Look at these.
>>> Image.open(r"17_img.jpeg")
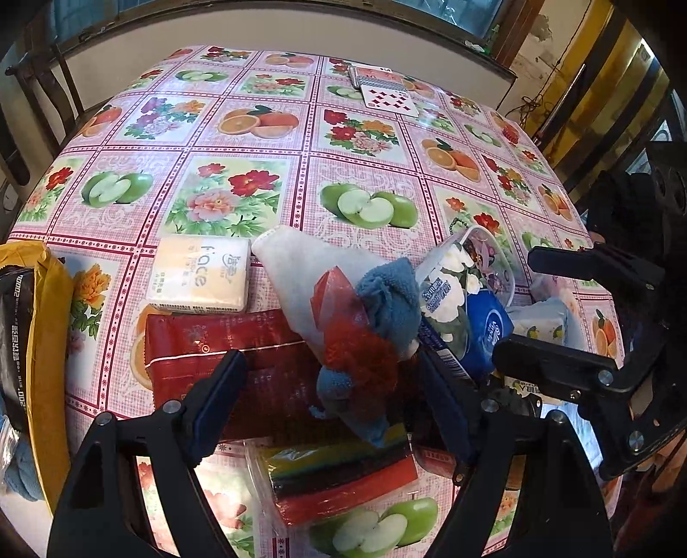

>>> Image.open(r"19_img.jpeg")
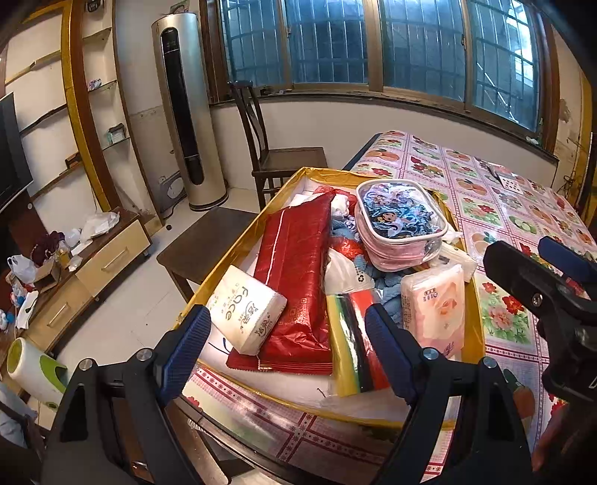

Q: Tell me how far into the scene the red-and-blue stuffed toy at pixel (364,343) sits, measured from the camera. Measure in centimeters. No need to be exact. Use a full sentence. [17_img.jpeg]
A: The camera's distance to the red-and-blue stuffed toy at pixel (364,343) comes out to 10 cm.
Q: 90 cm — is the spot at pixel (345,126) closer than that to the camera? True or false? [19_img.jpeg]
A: false
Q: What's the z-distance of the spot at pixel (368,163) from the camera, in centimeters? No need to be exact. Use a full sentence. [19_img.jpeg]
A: The camera's distance to the spot at pixel (368,163) comes out to 46 cm.
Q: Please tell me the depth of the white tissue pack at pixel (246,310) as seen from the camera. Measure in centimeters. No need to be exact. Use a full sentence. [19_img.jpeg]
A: The white tissue pack at pixel (246,310) sits 15 cm from the camera.
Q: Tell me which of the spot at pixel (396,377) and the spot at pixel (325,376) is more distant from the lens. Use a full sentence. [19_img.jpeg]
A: From the camera's viewpoint, the farther of the spot at pixel (396,377) and the spot at pixel (325,376) is the spot at pixel (325,376).
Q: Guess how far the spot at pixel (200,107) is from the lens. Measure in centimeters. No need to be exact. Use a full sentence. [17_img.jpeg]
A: Relative to the camera, the spot at pixel (200,107) sits at a depth of 25 cm.
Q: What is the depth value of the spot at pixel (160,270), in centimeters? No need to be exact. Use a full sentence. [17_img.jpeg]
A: The spot at pixel (160,270) has a depth from the camera of 14 cm.
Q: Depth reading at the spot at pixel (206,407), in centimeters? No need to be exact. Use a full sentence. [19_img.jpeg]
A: The scene depth at the spot at pixel (206,407) is 14 cm.
